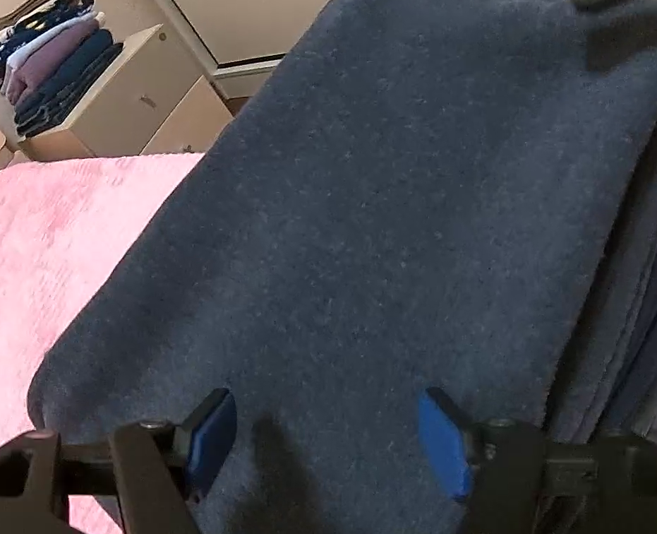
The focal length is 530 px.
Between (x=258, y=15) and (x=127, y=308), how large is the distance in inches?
61.41

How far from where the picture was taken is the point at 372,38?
210 mm

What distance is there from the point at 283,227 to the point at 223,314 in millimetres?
40

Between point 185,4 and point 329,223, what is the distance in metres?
1.742

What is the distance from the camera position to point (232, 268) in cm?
20.1

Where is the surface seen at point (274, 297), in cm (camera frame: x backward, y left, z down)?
(-18.8, 2.0, 1.1)

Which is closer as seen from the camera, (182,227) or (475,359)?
(475,359)

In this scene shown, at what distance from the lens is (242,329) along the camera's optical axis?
18.8cm

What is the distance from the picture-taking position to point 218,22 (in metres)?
1.629

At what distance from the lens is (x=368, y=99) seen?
0.204 meters

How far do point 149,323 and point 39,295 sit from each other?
568mm

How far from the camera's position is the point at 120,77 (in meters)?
1.234

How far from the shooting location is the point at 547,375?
142 mm

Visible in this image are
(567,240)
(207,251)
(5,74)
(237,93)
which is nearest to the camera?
(567,240)

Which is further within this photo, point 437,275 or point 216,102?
point 216,102

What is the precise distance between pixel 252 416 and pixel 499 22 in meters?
0.172

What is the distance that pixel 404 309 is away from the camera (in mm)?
170

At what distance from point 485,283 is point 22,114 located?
4.708ft

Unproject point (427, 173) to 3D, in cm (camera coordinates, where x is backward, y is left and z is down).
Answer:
(-18.5, -3.5, -3.4)

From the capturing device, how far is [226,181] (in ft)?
0.704

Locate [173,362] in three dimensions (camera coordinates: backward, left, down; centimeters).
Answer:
(-19.3, 5.9, 3.6)

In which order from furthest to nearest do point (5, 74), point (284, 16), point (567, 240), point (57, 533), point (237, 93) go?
1. point (237, 93)
2. point (284, 16)
3. point (5, 74)
4. point (567, 240)
5. point (57, 533)

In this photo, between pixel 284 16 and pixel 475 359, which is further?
pixel 284 16
